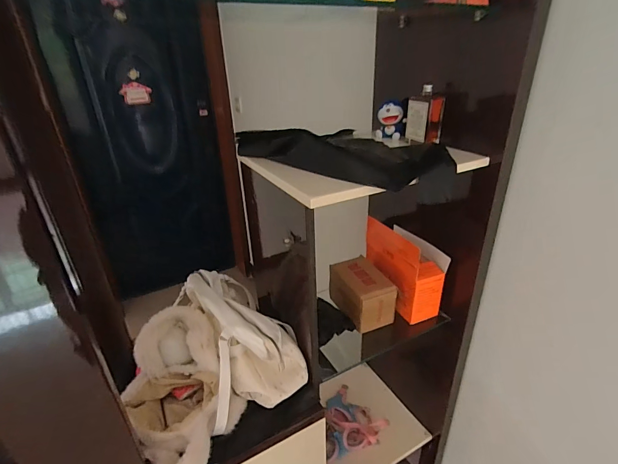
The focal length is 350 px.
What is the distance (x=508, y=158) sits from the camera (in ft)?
2.21

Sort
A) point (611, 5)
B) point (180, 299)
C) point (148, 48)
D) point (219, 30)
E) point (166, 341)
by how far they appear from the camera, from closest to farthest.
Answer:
point (611, 5)
point (166, 341)
point (180, 299)
point (219, 30)
point (148, 48)

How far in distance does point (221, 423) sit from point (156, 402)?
14.5 cm

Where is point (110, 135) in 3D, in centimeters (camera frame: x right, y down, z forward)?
(-121.0, -58.7, 212.3)

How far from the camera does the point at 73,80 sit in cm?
219.5

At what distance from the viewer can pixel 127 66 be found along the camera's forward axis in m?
2.11

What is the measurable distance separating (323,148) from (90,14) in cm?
196.8

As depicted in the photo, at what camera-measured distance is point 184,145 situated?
2.37 metres

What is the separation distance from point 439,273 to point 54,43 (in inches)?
94.40

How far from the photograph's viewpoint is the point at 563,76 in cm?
56.6

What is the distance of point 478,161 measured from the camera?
0.70m

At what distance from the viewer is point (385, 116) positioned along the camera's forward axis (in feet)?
2.74

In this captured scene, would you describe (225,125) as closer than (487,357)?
No

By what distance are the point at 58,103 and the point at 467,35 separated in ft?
6.42

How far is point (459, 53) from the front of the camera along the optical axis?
2.389ft

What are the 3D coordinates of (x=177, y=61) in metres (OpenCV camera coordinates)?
(-0.787, -1.021, 2.086)

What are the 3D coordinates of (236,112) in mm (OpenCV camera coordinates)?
(-436, -716, 2083)

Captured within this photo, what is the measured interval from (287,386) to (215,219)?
88.16 inches

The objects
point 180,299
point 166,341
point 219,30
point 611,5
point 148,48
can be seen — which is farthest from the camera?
point 148,48

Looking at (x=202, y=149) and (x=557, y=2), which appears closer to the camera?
(x=557, y=2)

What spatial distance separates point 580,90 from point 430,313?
556 millimetres

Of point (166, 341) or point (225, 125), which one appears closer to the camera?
point (166, 341)

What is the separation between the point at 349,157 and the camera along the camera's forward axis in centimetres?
60.7
